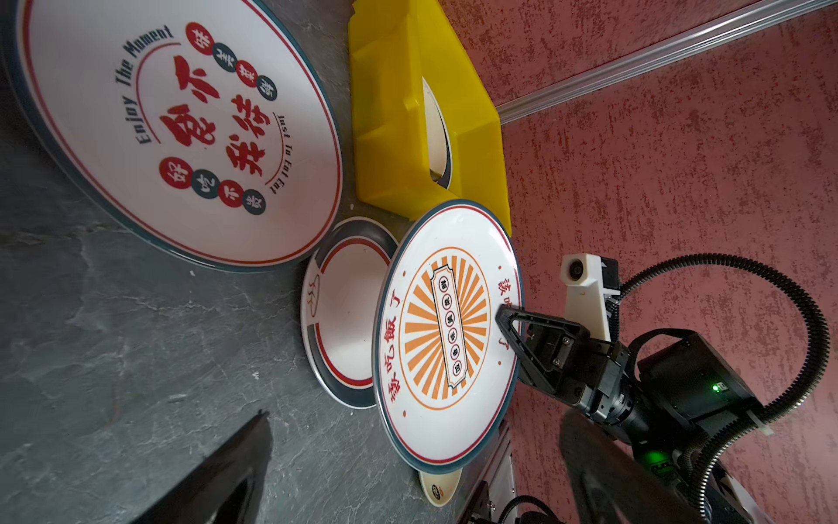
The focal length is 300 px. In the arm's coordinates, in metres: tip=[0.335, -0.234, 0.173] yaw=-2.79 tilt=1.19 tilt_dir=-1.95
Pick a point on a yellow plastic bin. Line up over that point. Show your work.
Yellow plastic bin: pixel (406, 46)
Where the gripper would land: (172, 399)
Offset right in the picture: about 0.096 m
Offset up in the picture: about 0.296 m
Picture right, in the arm's axes = (cos(yaw), sin(yaw)) = (cos(-2.79), sin(-2.79)) = (-0.939, -0.344)
Picture up, in the arm's axes = (-sin(yaw), cos(yaw)) = (0.344, -0.939)
Move = offset right * picture right + offset up * picture up = 0.096 * (-0.939, -0.344) + 0.296 * (0.344, -0.939) = (0.012, -0.311) m
Target = tip + move = (0.335, -0.234) + (0.012, -0.311) = (0.347, -0.545) m
Distance to move = sqrt(0.012^2 + (-0.311)^2) = 0.311 m
Lined up before the move (within 0.02 m)? 0.311 >= 0.02, so no
